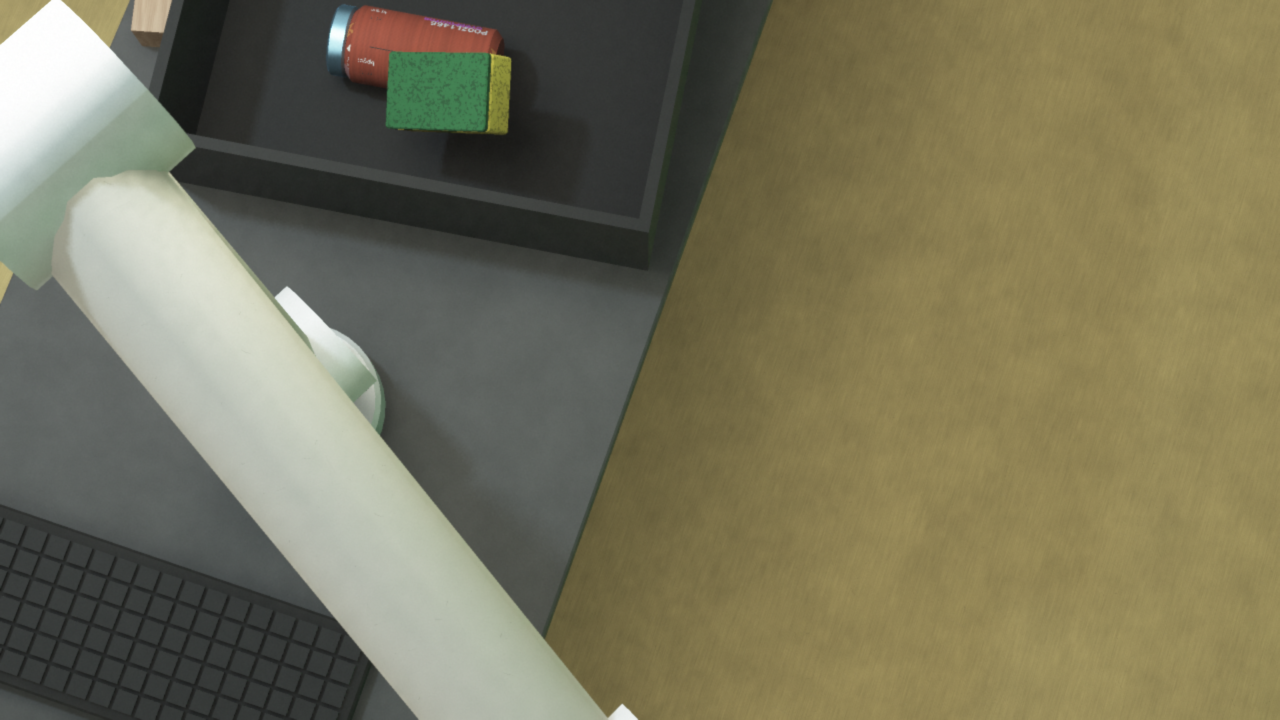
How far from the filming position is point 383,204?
1533mm

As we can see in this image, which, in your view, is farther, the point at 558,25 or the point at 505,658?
the point at 558,25

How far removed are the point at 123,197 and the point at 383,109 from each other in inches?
26.85

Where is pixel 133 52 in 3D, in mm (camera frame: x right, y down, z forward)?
(-425, -258, 1614)

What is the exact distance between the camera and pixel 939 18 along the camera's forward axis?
2315mm

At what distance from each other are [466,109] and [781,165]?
0.85 metres

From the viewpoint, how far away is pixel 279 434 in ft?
3.11

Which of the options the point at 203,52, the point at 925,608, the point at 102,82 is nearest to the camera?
the point at 102,82

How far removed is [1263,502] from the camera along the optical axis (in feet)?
7.22

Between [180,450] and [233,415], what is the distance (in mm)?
629

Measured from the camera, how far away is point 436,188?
1466mm

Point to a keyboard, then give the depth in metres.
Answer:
(160, 636), 1.501 metres

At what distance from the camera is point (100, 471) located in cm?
154.4

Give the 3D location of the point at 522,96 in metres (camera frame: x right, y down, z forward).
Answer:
(-0.098, -0.220, 1.603)

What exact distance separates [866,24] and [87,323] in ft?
3.62

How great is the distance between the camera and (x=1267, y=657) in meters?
2.17

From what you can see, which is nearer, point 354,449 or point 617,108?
point 354,449

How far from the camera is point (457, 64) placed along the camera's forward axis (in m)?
1.49
